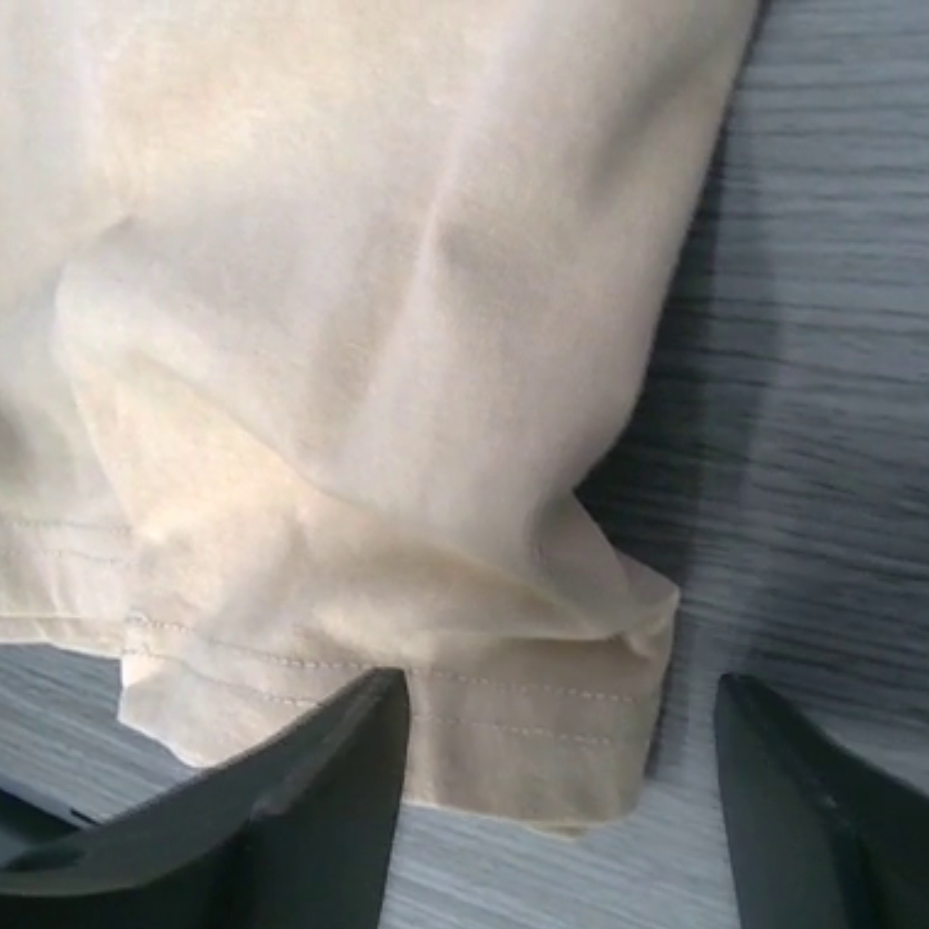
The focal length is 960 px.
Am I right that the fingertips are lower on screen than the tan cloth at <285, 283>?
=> Yes.
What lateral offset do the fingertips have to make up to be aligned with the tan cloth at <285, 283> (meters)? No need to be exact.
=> Compared with the fingertips, the tan cloth at <285, 283> sits off to the side by 0.04 m left.
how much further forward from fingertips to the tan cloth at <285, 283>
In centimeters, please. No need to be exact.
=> The along-axis distance from the fingertips to the tan cloth at <285, 283> works out to 5 cm.
